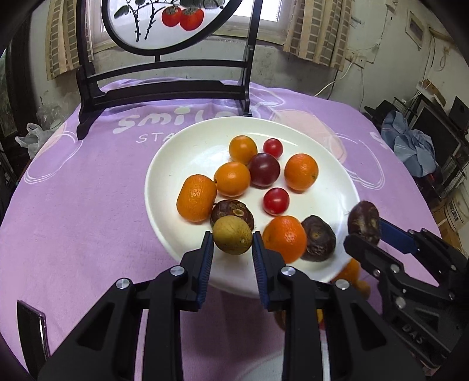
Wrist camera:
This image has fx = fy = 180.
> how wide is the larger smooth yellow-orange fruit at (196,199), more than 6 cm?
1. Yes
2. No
2
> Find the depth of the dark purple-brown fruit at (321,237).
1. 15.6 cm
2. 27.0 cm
1
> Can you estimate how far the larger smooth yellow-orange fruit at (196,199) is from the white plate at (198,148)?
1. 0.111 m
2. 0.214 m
1
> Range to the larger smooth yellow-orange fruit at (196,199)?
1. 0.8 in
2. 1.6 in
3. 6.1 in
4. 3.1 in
3
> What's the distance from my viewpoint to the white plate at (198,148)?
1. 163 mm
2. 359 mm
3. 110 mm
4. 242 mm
4
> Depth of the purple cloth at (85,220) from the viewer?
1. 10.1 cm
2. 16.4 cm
2
